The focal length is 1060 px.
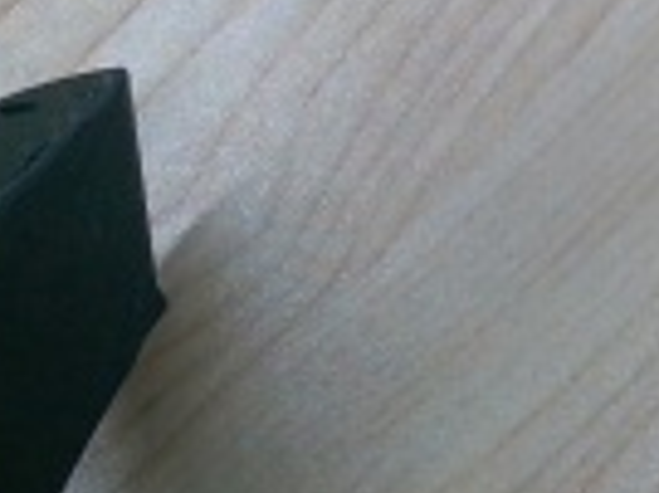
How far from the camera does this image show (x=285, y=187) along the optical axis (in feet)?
0.357

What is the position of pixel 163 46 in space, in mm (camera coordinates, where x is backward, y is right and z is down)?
(-116, -17, -22)

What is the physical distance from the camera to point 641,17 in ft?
0.362

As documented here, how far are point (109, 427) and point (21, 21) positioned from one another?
0.046 meters

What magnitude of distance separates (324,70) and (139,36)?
0.021 m

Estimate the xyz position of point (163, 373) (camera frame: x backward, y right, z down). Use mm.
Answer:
(-104, -15, 12)

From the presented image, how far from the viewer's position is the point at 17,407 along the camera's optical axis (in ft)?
0.249

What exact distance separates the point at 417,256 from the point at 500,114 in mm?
18

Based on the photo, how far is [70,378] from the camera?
8.3cm

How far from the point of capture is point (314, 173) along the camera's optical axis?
0.357ft

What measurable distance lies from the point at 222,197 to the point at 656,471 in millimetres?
50

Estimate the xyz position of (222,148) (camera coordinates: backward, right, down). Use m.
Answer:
(-0.111, -0.011, -0.010)

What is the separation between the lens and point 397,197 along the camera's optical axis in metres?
0.107

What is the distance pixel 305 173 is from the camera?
0.357 feet

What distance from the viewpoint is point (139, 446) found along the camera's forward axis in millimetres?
102

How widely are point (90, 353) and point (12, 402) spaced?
1.3 centimetres

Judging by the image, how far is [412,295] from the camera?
0.338 feet
